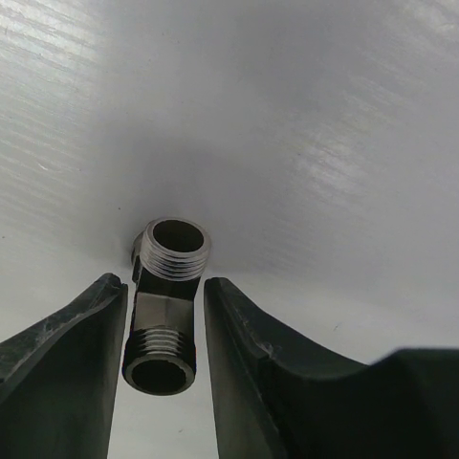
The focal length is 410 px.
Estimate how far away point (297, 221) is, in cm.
14.3
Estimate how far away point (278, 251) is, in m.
0.15
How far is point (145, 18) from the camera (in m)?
0.11
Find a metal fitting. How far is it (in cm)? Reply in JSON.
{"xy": [172, 244], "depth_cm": 13.6}
